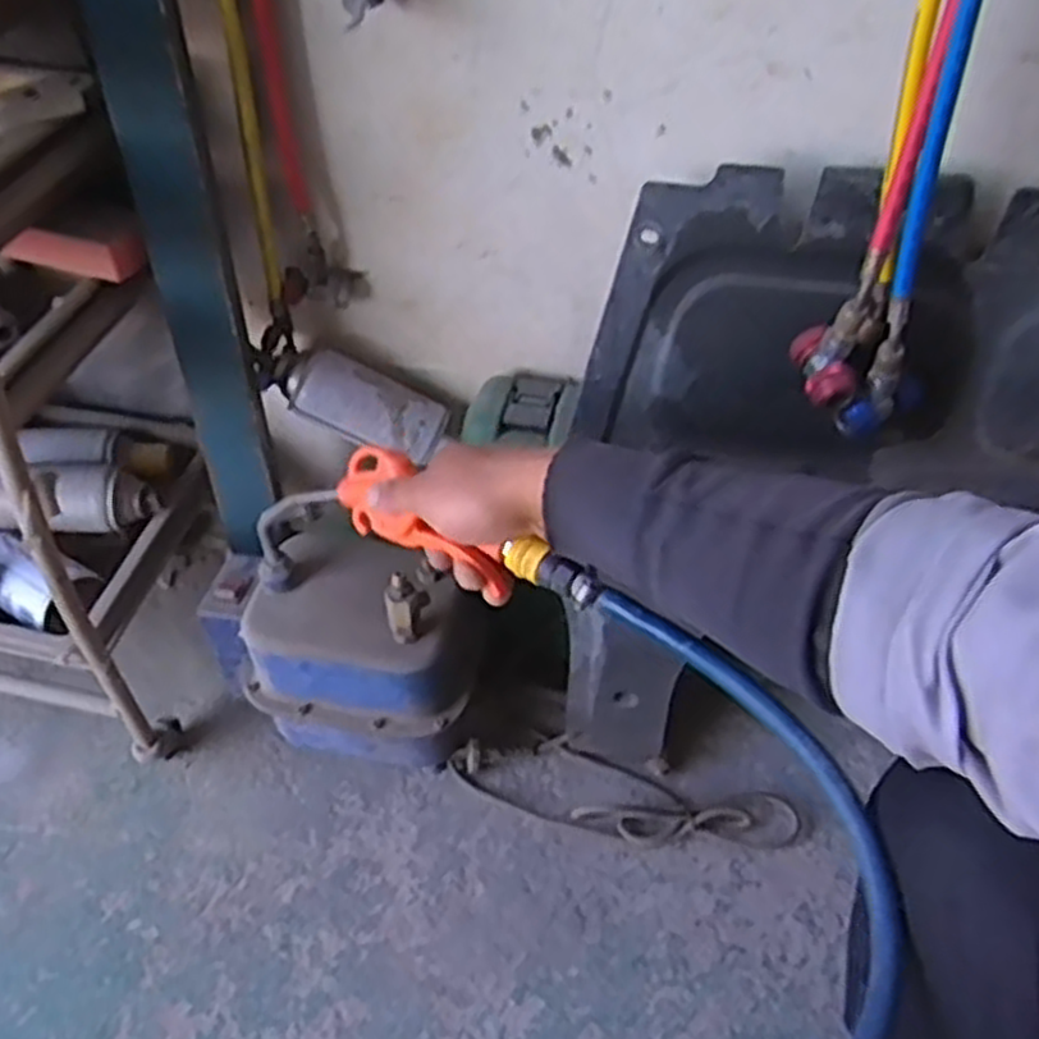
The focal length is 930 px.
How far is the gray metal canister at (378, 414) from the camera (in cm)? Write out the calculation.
Endpoints: (292, 370), (440, 444)
Actual span ≈ 14.4 cm
Apparent span = √((440 - 292)² + (444 - 370)²) = 165 px
Depth = focal length · actual span / apparent span = 930 · 14.4 / 165 = 81.2 cm
